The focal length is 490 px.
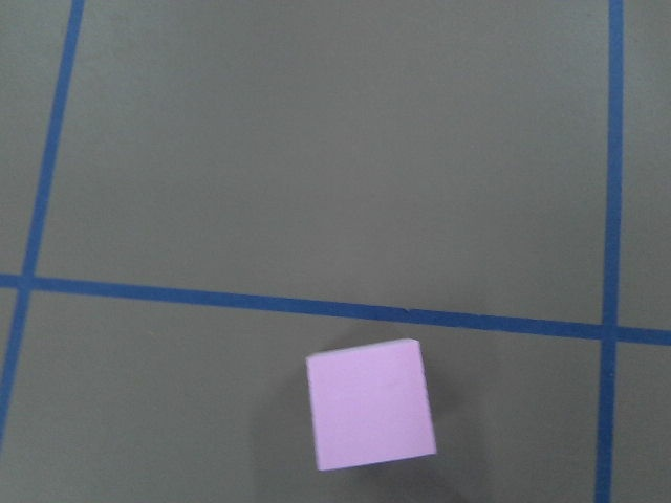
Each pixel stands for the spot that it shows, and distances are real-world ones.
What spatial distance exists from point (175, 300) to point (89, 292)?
62 millimetres

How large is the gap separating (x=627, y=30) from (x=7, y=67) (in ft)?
1.49

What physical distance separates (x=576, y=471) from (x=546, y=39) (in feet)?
0.97

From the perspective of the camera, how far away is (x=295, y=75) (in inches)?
13.88

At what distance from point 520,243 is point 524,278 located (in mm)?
24

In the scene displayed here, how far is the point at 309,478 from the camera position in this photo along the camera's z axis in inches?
12.53

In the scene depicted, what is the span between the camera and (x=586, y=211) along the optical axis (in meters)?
0.33

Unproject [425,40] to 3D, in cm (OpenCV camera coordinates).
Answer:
(6.5, -15.4, 35.1)

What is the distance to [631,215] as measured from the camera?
329mm

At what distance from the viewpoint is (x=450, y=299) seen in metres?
0.33

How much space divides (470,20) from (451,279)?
0.19 metres

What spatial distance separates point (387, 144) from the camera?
343mm

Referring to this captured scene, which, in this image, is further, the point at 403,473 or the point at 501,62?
the point at 501,62

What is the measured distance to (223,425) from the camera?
326mm

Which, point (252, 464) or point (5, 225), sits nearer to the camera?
point (252, 464)

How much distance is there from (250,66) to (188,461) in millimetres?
279

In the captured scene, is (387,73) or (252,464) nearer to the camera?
(252,464)

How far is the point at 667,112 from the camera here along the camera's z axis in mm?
336

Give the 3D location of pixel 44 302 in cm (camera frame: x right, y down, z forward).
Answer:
(-20.5, 3.4, 34.2)

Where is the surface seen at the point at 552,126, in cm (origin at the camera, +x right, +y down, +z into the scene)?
(15.1, -8.9, 33.9)

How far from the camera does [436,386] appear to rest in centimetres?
32.2
